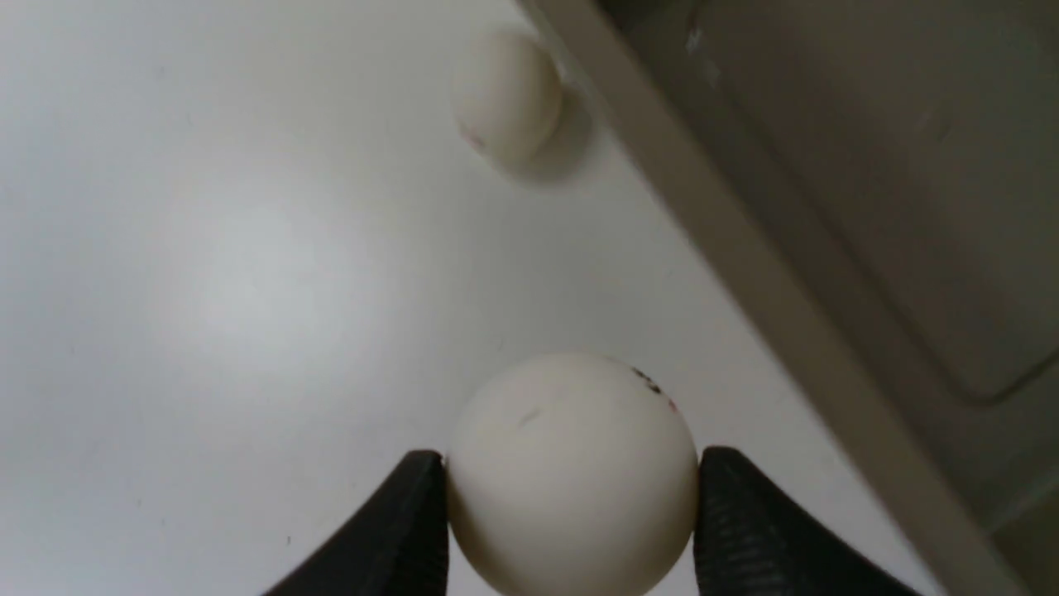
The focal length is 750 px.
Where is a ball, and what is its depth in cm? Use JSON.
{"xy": [572, 462], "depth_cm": 10.7}
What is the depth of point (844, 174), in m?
0.27
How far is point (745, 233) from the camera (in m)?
0.18
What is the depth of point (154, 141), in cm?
29.6
